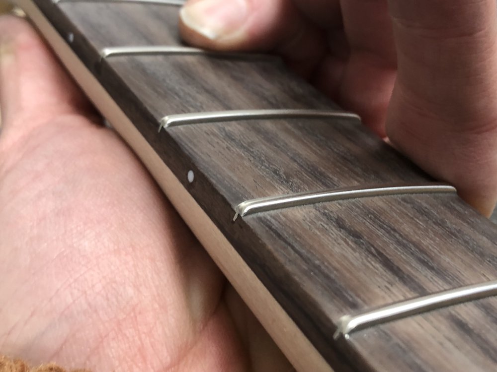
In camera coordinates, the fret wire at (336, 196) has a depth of 15 cm.
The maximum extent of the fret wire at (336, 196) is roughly 5 cm.
